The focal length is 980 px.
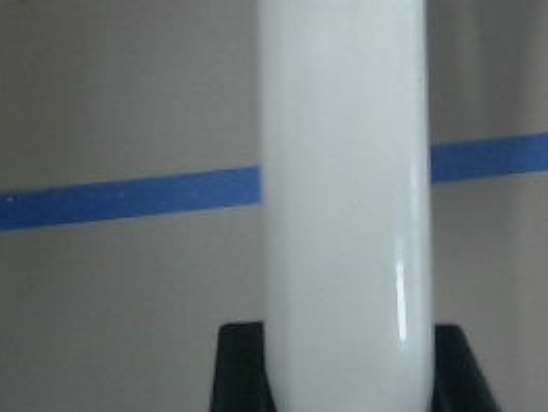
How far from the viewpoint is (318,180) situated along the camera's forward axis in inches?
5.36

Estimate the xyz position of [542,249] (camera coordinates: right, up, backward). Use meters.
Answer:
(0.066, -0.011, -0.243)

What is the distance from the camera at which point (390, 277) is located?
13.7cm

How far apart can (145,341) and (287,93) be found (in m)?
0.126

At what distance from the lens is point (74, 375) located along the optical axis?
0.251 metres

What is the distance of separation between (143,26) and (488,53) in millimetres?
77

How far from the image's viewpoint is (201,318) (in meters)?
0.246

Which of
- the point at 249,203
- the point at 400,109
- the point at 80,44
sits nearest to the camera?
the point at 400,109

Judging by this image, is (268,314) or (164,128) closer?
(268,314)

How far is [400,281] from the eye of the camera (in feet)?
0.450

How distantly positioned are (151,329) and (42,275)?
0.030 metres

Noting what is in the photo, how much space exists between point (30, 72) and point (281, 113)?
9.5 centimetres

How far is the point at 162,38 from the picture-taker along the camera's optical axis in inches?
8.37

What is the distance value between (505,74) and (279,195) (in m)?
0.102

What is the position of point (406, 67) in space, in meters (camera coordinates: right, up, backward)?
(0.019, 0.019, -0.136)

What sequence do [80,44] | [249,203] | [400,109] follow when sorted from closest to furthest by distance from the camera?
1. [400,109]
2. [80,44]
3. [249,203]

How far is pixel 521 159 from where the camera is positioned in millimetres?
231

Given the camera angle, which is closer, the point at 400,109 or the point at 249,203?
the point at 400,109

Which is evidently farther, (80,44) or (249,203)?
(249,203)

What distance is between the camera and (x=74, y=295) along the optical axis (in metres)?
0.241

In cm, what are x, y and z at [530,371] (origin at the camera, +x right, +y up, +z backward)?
(6.7, -4.3, -25.8)

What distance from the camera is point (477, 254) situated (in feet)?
0.793
